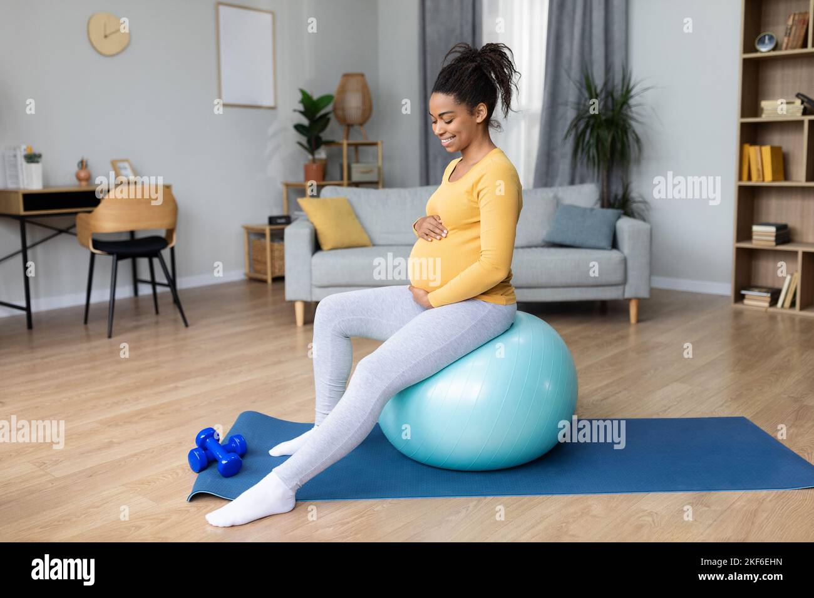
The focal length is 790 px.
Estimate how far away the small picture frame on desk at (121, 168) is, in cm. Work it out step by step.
Edge pixels: (112, 169), (135, 169)
Real size ≈ 14.7 cm
Apparent size = 135 − 112 = 23 px
Distance = focal length × real size / apparent size = 790 × 14.7 / 23 = 504.9 cm
